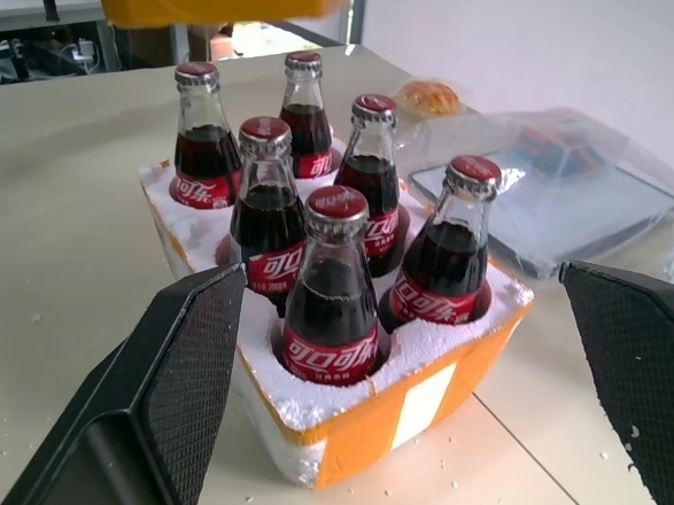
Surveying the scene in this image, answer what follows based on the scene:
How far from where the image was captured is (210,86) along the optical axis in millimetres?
293

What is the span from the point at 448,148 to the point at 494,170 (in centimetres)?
35.7

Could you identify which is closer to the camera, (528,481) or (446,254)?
(446,254)

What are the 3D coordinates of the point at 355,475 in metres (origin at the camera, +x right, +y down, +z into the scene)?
(0.012, 0.144, 0.290)

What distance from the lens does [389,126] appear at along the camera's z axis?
0.895ft

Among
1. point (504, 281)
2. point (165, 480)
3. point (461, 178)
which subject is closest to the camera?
point (165, 480)

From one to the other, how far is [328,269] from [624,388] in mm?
133

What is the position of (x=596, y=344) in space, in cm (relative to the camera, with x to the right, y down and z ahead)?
(5.1, 1.8, 8.9)

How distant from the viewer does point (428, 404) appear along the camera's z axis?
0.891 feet

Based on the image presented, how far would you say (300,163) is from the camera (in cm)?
36.0

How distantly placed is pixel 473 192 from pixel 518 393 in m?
0.20

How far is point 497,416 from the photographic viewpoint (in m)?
0.33

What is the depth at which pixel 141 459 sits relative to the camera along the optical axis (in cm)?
6.1

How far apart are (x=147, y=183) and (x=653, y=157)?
0.61 metres

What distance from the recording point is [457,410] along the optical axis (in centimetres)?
32.9

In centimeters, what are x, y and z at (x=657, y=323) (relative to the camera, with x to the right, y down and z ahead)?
(5.1, 1.1, 7.1)

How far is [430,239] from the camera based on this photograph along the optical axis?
0.24m

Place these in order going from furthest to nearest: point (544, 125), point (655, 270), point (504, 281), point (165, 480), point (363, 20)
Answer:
point (363, 20) → point (544, 125) → point (655, 270) → point (504, 281) → point (165, 480)

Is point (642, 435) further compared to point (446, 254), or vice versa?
point (446, 254)

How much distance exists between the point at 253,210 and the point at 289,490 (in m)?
0.17

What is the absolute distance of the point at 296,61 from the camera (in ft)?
1.08

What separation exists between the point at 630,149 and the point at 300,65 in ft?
1.63
